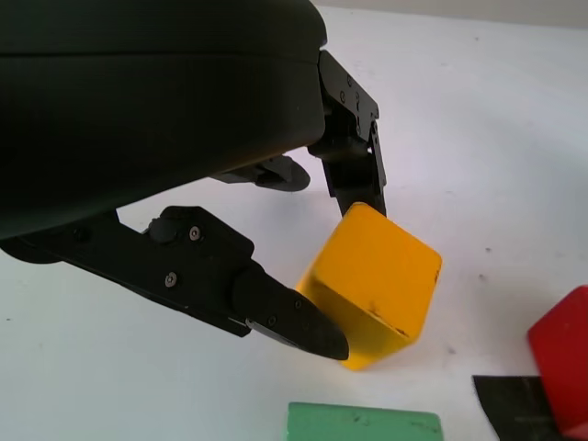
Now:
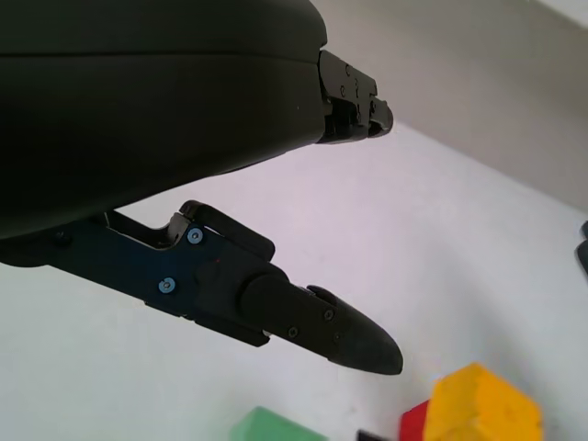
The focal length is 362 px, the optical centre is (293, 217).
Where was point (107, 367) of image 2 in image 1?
[63, 425]
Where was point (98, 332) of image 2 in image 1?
[40, 375]
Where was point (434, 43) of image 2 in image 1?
out of view
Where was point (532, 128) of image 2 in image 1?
out of view
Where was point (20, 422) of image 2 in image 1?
out of view
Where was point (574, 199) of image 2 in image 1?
out of view
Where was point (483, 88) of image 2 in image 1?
out of view
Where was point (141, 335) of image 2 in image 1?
[111, 357]
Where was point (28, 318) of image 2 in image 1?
out of view
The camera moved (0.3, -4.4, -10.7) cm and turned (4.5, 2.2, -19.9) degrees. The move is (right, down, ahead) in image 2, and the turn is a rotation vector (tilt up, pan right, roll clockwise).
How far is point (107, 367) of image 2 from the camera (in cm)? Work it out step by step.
In image 1: (63, 425)
Lens distortion: small
With the camera's turn undone = (63, 425) rotated by (-4.5, -2.2, 19.9) degrees = (-34, 369)
Parallax in x = -34 - 107 = -141 px
Pixels from centre = -34 - 293 = -327 px
Depth = (focal length × move right - pixels from centre × move ahead) / parallax = (362 × 0.3 - (-327) × (-10.7)) / (-141) = (108.6 - 3498.9) / (-141) = -3390.3 / (-141) = 24.0 cm
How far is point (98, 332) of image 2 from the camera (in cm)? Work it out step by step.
In image 1: (40, 375)
Lens distortion: small
With the camera's turn undone = (40, 375) rotated by (-4.5, -2.2, 19.9) degrees = (-35, 309)
Parallax in x = -35 - 98 = -133 px
Pixels from centre = -35 - 293 = -328 px
Depth = (focal length × move right - pixels from centre × move ahead) / parallax = (362 × 0.3 - (-328) × (-10.7)) / (-133) = (108.6 - 3509.6) / (-133) = -3401 / (-133) = 25.6 cm
